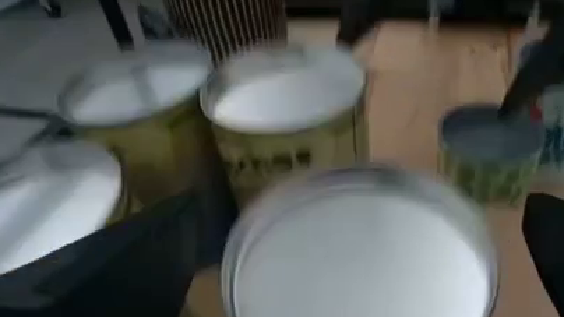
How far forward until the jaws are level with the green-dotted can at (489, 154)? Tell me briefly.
The green-dotted can at (489, 154): 164 mm.
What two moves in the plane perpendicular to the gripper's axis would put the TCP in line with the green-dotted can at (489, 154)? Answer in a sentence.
You'd move 86 mm to the right and 49 mm down.
